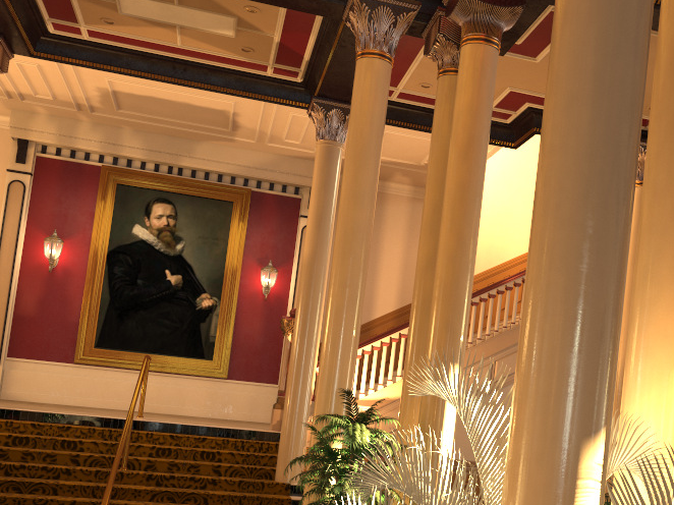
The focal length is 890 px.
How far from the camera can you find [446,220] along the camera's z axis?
791cm

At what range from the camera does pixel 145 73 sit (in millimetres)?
12186

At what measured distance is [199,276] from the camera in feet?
53.6

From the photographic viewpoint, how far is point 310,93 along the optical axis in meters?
12.4

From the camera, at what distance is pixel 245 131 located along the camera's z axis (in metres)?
15.4

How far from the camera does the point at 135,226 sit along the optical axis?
1632 cm

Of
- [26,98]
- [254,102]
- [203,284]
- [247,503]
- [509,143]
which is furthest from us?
[203,284]

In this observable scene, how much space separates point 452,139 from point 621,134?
16.9ft

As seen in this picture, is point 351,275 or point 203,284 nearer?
point 351,275

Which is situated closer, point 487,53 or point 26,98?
point 487,53

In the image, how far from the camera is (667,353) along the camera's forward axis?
3750 millimetres

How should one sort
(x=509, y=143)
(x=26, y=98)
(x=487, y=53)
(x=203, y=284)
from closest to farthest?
(x=487, y=53)
(x=509, y=143)
(x=26, y=98)
(x=203, y=284)

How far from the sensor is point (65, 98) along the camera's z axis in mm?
14981

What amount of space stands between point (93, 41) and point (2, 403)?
532cm

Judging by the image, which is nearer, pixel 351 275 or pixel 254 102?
pixel 351 275

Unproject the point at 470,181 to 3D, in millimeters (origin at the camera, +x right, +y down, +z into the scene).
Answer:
(1184, -628, 7903)

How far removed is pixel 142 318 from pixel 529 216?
25.0ft

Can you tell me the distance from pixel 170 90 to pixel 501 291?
225 inches

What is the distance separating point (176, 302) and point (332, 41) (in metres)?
7.23

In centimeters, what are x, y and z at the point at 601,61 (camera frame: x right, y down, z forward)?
(88, -64, 298)

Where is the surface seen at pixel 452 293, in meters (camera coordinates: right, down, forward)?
(1.02, 0.36, 7.73)

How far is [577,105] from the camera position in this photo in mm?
2978

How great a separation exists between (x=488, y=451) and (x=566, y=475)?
599 mm
